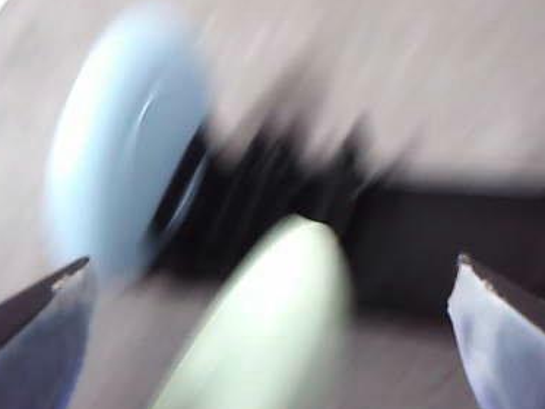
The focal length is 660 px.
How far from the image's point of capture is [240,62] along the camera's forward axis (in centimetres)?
69.2

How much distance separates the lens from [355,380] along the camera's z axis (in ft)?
1.46

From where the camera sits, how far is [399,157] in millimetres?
534

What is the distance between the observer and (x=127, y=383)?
1.706 ft

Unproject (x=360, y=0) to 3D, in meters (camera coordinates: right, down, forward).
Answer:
(0.091, -0.211, 0.664)

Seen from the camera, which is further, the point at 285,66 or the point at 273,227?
the point at 285,66

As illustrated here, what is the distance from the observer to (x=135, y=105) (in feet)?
1.46

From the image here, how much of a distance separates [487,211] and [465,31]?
0.20m

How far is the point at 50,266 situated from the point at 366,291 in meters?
0.32

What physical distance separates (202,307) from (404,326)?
0.17 m

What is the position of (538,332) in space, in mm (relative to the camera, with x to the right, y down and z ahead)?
(40, 19, 101)

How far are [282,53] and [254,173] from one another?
0.20 metres

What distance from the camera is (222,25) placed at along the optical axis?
2.423ft

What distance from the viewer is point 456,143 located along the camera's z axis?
0.52 m

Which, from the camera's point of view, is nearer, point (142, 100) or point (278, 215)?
point (142, 100)

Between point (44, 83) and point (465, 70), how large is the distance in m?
0.53

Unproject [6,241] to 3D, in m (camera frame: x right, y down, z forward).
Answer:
(-0.270, 0.037, 0.678)

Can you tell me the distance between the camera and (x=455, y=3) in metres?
0.61

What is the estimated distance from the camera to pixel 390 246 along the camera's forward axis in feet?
1.58

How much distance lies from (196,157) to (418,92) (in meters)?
0.20

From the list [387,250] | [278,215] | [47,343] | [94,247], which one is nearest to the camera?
[47,343]

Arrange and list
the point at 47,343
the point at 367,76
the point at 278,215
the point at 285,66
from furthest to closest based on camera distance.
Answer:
the point at 285,66
the point at 367,76
the point at 278,215
the point at 47,343

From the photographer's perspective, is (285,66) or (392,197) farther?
(285,66)
